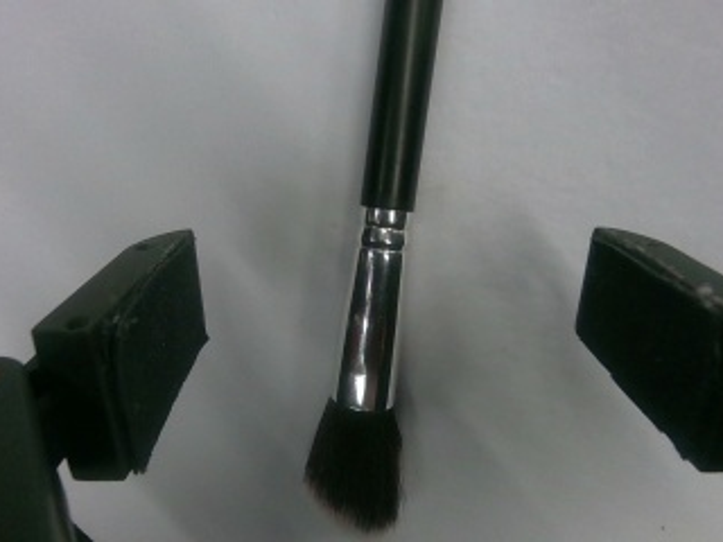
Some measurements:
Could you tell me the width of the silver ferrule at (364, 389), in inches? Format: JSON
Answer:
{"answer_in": 0.4}
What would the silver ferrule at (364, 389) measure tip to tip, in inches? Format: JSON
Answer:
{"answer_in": 1.8}
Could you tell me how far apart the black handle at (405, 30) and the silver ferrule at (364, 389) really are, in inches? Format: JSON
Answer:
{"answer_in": 3.0}
